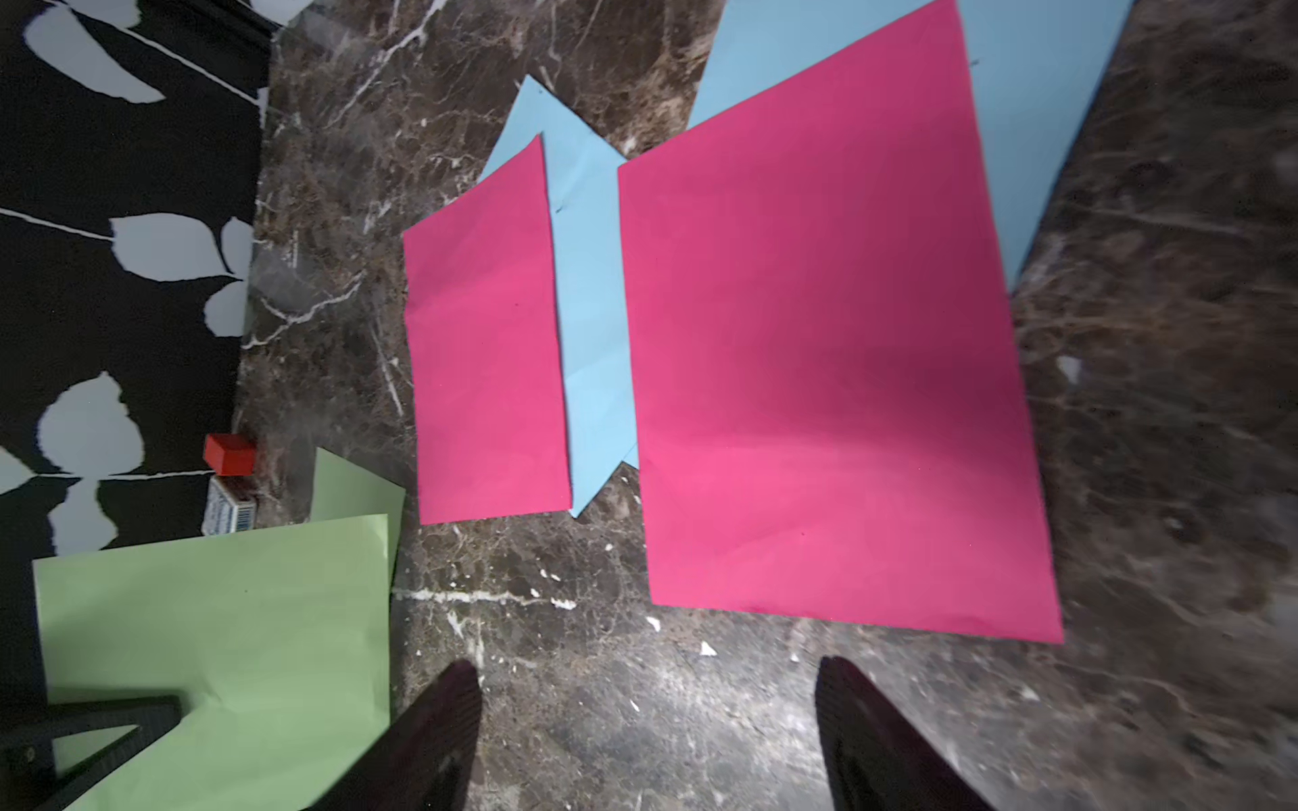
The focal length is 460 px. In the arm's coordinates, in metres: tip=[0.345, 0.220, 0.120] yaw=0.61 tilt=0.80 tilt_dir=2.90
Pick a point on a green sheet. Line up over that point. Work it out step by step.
Green sheet: pixel (245, 620)
Going straight down, the gripper lands at: (792, 578)
Gap right in the picture: about -0.285 m
Gap up in the picture: about -0.043 m
Picture right, in the arm's axes = (cos(yaw), sin(yaw)) = (cos(0.61), sin(0.61)) = (0.820, 0.573)
Picture up, in the arm's axes = (-sin(yaw), cos(yaw)) = (-0.573, 0.820)
Move = gap right * picture right + gap up * picture up = -0.285 * (0.820, 0.573) + (-0.043) * (-0.573, 0.820) = (-0.209, -0.199) m
Target = tip + move = (0.345, 0.220) + (-0.209, -0.199) = (0.136, 0.021) m
Distance to move = sqrt((-0.209)^2 + (-0.199)^2) = 0.289 m
Already lined up (within 0.02 m)? 0.289 >= 0.02, so no
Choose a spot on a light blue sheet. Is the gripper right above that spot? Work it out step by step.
Light blue sheet: pixel (583, 161)
Going straight down, the gripper lands at: (792, 578)
Gap right in the picture: about -0.108 m
Gap up in the picture: about 0.201 m
Picture right, in the arm's axes = (cos(yaw), sin(yaw)) = (cos(0.61), sin(0.61)) = (0.820, 0.573)
Picture up, in the arm's axes = (-sin(yaw), cos(yaw)) = (-0.573, 0.820)
Move = gap right * picture right + gap up * picture up = -0.108 * (0.820, 0.573) + 0.201 * (-0.573, 0.820) = (-0.204, 0.103) m
Target = tip + move = (0.345, 0.220) + (-0.204, 0.103) = (0.141, 0.323) m
Distance to move = sqrt((-0.204)^2 + 0.103^2) = 0.229 m
Lined up (within 0.02 m)? 0.229 >= 0.02, so no
